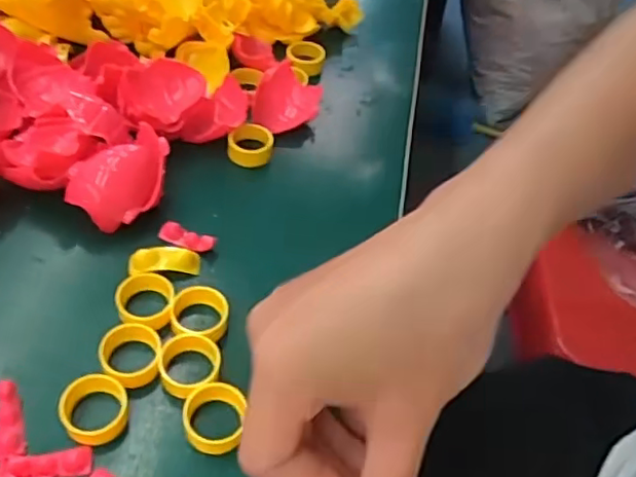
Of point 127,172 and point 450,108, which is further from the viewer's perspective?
point 450,108

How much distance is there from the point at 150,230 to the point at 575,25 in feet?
4.92

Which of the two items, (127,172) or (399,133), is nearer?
(127,172)

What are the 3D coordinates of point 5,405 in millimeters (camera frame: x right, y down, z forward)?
(-124, 66, 249)

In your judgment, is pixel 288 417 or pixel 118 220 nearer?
pixel 288 417

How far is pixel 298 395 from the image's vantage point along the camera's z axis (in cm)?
20.1

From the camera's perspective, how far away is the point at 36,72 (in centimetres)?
35.6

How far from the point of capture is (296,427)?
0.21 meters

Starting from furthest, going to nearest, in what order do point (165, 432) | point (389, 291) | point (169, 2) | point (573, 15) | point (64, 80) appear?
point (573, 15), point (169, 2), point (64, 80), point (165, 432), point (389, 291)

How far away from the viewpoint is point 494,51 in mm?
1557

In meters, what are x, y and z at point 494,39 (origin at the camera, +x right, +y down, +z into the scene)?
(0.411, -0.467, 1.541)

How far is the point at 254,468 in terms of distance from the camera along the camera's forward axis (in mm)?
214

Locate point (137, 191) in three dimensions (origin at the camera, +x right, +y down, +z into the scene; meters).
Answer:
(-0.090, -0.023, 0.314)

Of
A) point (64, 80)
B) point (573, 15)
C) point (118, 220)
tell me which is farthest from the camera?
point (573, 15)

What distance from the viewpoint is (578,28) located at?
5.148ft

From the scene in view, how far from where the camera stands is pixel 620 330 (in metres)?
0.66

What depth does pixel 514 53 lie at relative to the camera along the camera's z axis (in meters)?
1.58

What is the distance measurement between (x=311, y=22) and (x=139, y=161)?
18.8cm

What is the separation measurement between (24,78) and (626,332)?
0.59m

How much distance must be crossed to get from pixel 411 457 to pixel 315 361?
0.05 m

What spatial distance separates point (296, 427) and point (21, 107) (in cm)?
24.1

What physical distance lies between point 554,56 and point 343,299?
156.3 cm

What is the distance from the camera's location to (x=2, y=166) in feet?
1.02
